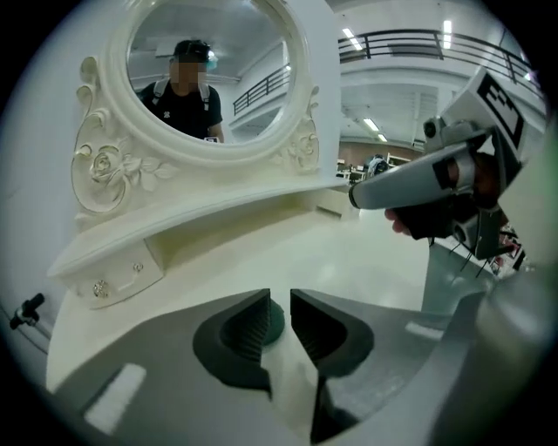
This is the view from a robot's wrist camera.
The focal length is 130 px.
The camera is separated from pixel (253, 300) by 3.3 in.
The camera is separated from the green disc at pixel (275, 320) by 4.4 in.
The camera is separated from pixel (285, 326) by 4.6 in.
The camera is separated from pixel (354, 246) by 9.2 in.
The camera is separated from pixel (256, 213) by 14.4 in.
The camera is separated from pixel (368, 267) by 7.2 in.
